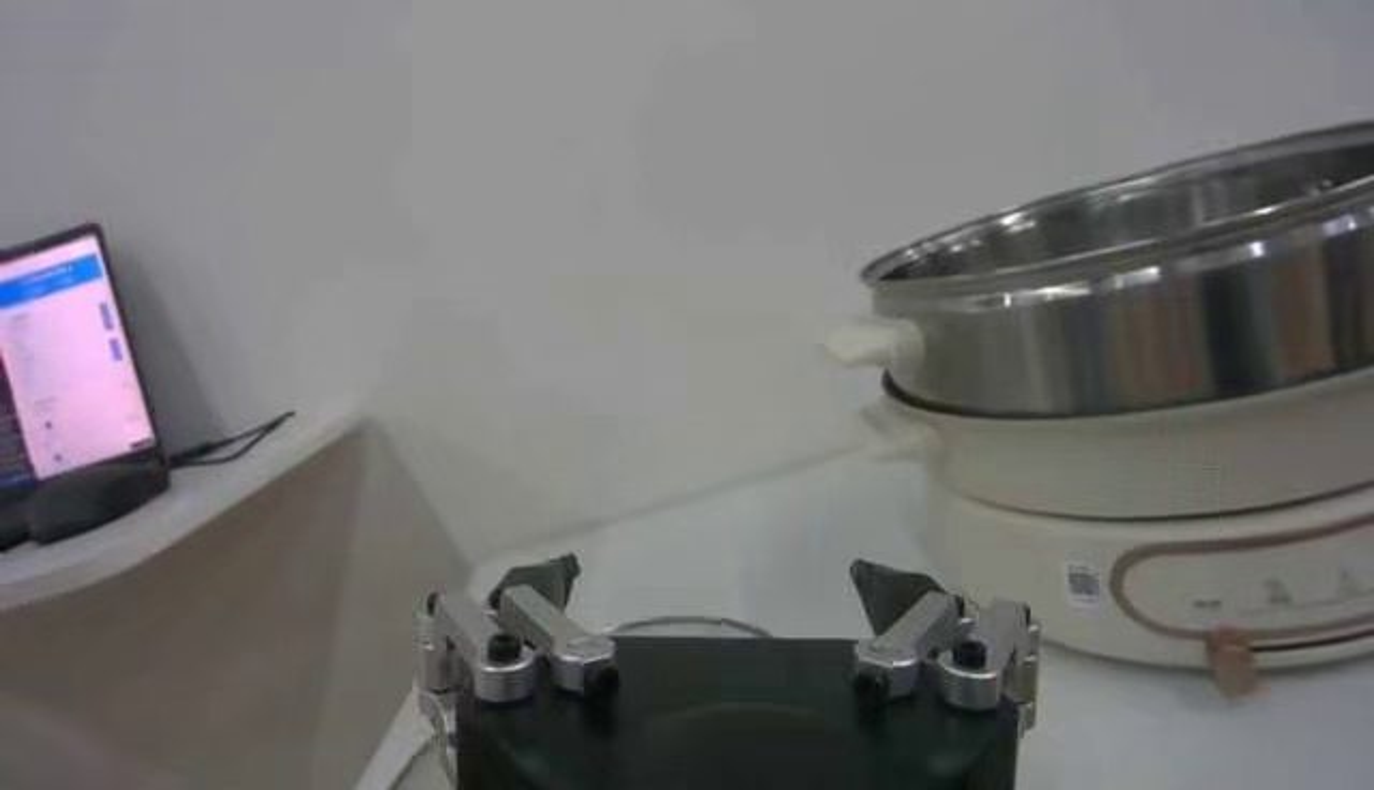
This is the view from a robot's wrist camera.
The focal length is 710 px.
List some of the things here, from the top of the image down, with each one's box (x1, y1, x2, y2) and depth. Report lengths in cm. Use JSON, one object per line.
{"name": "white electric cooking pot", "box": [829, 125, 1374, 517], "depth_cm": 28.9}
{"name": "laptop", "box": [0, 223, 165, 550], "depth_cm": 69.6}
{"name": "black cable", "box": [167, 410, 296, 468], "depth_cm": 72.8}

